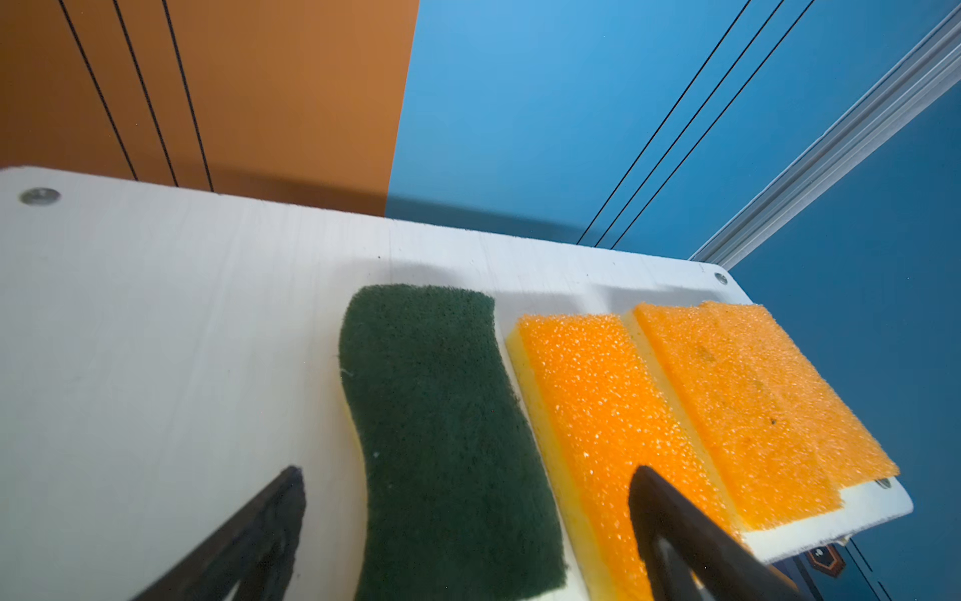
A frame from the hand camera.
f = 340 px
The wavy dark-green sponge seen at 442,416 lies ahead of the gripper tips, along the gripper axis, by 31 millimetres.
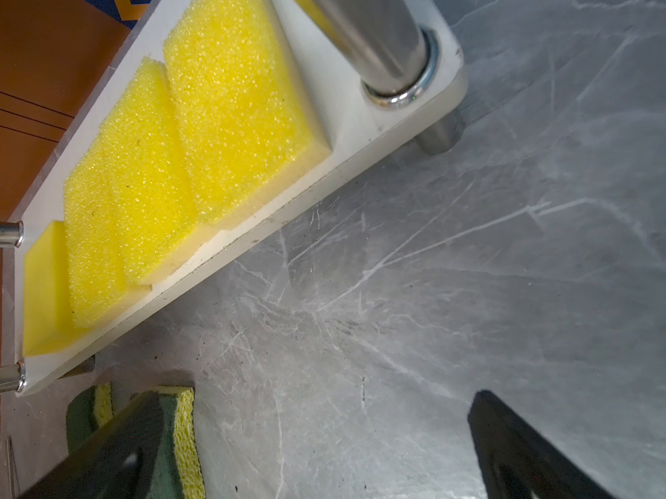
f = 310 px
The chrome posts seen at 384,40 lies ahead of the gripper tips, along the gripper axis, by 45 millimetres.
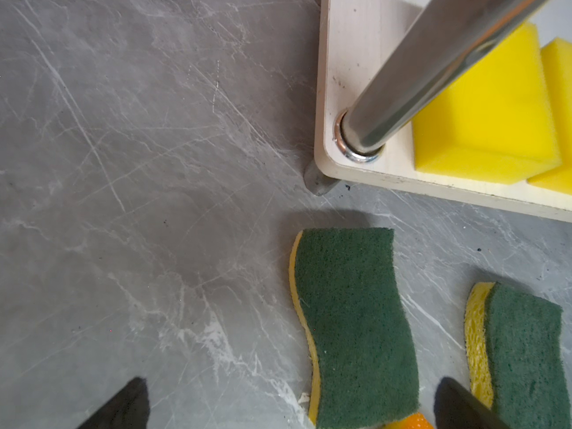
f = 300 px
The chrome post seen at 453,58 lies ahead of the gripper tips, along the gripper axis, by 47 millimetres.
